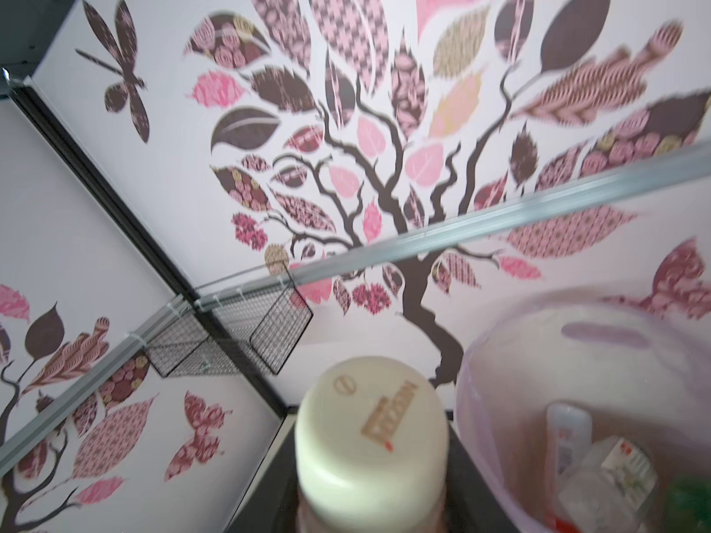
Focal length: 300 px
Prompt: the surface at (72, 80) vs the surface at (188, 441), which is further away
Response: surface at (188, 441)

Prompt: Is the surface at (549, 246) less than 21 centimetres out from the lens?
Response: no

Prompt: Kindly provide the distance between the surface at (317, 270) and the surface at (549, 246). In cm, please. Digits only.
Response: 40.2

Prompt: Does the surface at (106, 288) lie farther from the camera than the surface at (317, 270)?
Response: yes

